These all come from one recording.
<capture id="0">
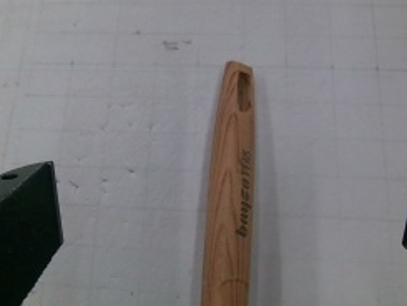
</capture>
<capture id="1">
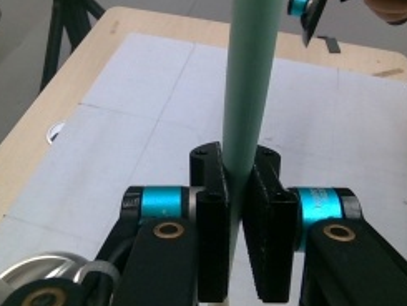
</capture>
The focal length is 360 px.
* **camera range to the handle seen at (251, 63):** 7.6 centimetres
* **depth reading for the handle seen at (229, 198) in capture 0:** 15.7 centimetres
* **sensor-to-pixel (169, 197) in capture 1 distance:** 8.5 centimetres
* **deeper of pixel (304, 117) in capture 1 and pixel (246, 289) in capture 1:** pixel (304, 117) in capture 1
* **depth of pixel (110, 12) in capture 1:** 74.4 centimetres
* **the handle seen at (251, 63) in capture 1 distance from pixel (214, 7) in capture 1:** 192.4 centimetres
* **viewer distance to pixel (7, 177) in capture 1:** 49.1 centimetres
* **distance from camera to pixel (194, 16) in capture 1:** 180.1 centimetres
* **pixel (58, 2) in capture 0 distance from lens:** 21.2 centimetres
